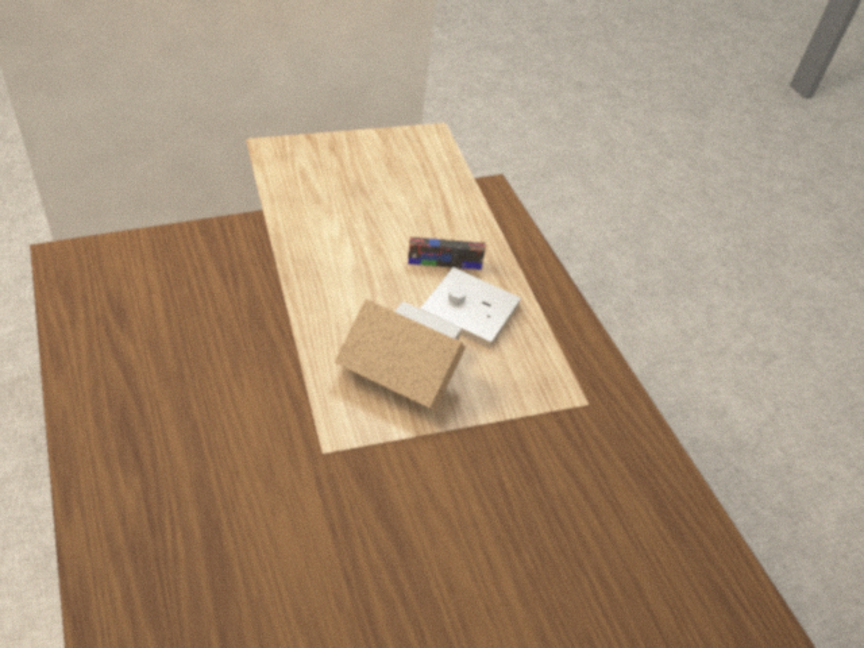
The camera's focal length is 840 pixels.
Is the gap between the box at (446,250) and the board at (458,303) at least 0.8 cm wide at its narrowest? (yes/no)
yes

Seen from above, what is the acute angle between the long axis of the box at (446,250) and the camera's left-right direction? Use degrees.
0

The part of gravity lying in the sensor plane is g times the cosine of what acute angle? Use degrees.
47

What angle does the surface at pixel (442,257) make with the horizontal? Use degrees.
90

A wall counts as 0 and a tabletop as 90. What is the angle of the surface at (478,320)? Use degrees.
90

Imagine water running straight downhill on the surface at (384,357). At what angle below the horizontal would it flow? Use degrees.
35

